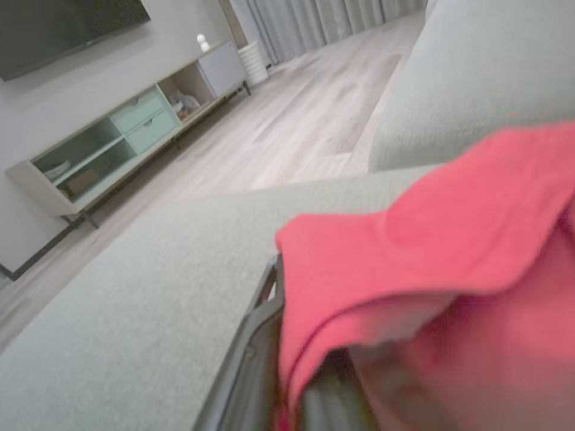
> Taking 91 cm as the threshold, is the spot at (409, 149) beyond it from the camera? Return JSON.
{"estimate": false}
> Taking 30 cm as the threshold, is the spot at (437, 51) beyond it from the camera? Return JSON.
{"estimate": true}
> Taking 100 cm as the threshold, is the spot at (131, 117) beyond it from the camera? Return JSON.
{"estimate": true}
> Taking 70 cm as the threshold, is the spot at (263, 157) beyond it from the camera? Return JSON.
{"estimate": true}
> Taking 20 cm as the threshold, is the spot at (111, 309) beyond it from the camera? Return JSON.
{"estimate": true}
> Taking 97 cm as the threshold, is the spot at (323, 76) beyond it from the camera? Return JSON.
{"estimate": true}
